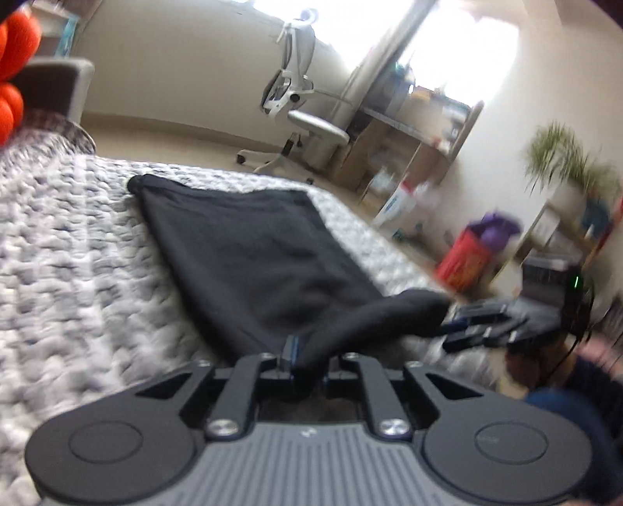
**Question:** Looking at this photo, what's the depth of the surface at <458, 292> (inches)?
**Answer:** Roughly 65.7 in

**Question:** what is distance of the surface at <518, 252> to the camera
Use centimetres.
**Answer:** Roughly 133.2 cm

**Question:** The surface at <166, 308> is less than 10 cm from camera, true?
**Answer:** No

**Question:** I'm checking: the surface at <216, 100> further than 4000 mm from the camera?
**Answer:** No

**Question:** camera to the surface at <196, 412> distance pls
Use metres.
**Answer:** Roughly 0.070 m

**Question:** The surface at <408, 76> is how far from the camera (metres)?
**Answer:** Roughly 2.108 m

